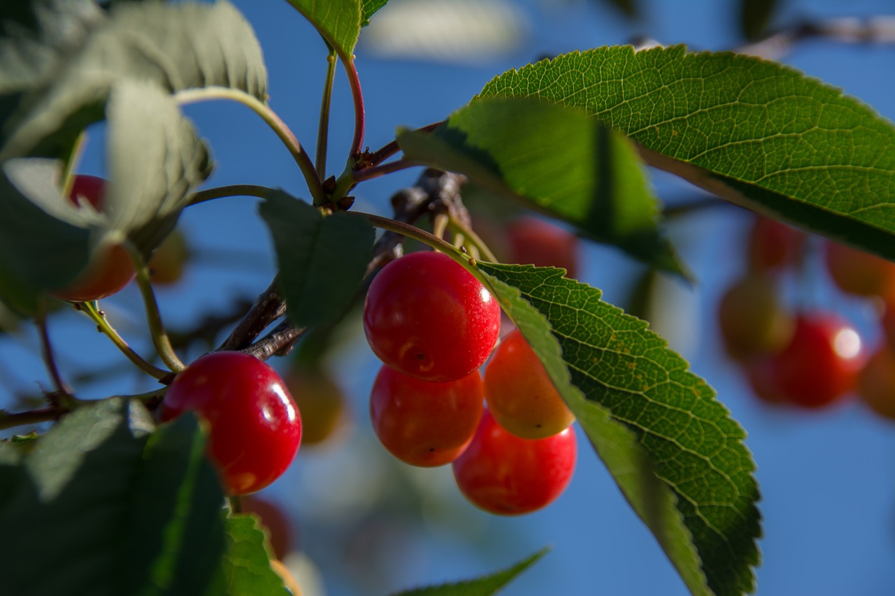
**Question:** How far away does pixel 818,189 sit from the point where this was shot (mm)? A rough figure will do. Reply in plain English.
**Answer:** It's roughly 190 millimetres from the lens.

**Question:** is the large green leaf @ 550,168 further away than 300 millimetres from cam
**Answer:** No

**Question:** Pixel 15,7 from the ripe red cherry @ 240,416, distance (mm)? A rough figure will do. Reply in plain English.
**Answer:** Roughly 60 millimetres in a straight line.

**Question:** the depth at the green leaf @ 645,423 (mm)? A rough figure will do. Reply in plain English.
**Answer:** I'd estimate 190 millimetres.

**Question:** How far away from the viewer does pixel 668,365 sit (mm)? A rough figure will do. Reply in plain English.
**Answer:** Its depth is about 188 millimetres.

